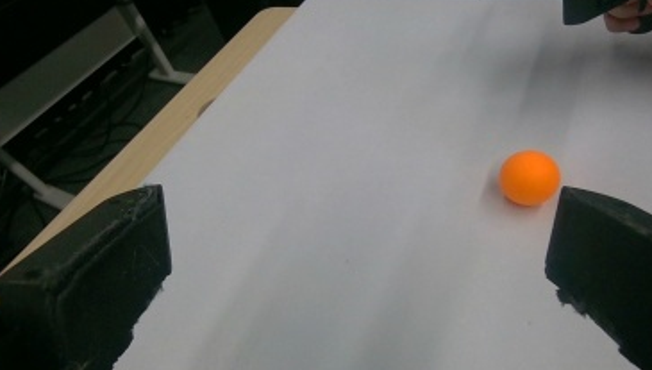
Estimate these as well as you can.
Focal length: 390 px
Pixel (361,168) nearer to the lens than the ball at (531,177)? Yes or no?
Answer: No.
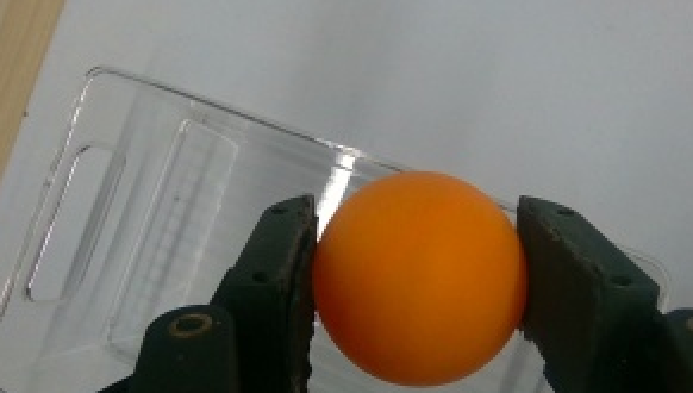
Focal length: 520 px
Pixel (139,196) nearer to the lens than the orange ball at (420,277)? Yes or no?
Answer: No.
